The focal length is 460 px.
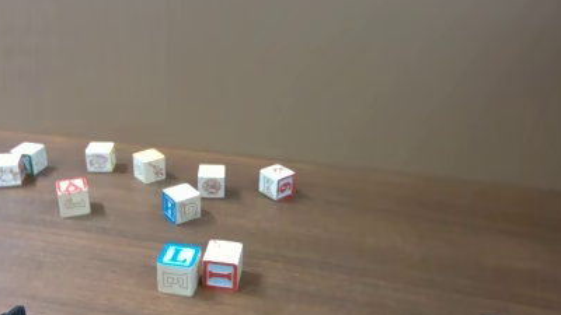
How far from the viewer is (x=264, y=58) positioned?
0.585 m

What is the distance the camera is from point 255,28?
22.50 inches

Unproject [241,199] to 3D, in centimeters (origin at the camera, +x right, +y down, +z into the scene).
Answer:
(-4.5, 4.9, 52.7)

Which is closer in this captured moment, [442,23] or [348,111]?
[442,23]

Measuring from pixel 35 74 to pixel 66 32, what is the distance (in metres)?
0.084

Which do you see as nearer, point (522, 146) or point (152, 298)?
point (152, 298)

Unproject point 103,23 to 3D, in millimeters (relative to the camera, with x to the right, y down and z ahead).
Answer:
(-234, -177, 587)

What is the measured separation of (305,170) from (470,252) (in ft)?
0.752

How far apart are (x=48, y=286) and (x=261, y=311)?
0.180 metres

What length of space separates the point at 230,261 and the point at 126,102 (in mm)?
351

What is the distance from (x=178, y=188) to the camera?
1.554 feet

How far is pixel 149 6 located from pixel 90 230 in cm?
29.7

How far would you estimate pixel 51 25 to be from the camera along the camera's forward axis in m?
0.595

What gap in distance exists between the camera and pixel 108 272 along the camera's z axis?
1.274ft

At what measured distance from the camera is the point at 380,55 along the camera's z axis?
57.0 cm

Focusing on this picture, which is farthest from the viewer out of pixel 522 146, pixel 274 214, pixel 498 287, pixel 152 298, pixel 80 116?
pixel 80 116

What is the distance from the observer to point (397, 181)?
23.70 inches

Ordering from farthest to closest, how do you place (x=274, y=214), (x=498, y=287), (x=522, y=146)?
(x=522, y=146) → (x=274, y=214) → (x=498, y=287)

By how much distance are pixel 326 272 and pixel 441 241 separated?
0.463 ft

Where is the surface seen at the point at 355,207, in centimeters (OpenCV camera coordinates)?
(8.6, 5.9, 53.1)

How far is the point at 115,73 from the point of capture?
0.614m

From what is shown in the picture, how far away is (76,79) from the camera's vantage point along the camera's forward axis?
62.2 centimetres
